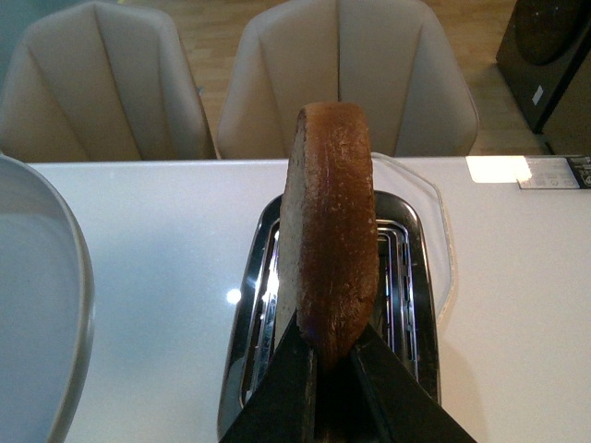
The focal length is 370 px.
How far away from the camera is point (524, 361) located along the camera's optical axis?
1.409ft

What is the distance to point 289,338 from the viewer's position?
0.079 m

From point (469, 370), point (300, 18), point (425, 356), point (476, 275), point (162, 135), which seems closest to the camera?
point (425, 356)

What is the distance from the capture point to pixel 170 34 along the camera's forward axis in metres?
0.719

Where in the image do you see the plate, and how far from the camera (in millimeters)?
(66, 305), 163 millimeters

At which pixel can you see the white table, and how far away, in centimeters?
[157,231], 58.8 centimeters

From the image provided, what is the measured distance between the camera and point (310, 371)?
0.231 feet

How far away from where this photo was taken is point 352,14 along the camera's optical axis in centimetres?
67.8

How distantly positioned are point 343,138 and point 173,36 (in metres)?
0.764

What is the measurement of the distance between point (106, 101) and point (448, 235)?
2.549 ft

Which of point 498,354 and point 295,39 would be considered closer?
point 498,354

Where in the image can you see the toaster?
(417,305)

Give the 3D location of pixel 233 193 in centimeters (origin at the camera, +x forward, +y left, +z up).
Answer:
(62.4, 10.6, 5.5)

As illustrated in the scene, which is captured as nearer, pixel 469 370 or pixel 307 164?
pixel 307 164

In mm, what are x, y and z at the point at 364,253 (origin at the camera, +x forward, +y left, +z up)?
(80, -15, -6)

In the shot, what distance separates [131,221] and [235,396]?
0.439 metres

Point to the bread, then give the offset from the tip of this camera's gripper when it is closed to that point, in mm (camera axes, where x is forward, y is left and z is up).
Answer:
(332, 239), offset (-20, 0, 19)

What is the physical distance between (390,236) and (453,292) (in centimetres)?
22.0

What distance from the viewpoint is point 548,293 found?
475mm

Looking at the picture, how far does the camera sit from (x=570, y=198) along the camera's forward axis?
0.559m

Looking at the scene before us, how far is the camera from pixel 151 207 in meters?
0.621
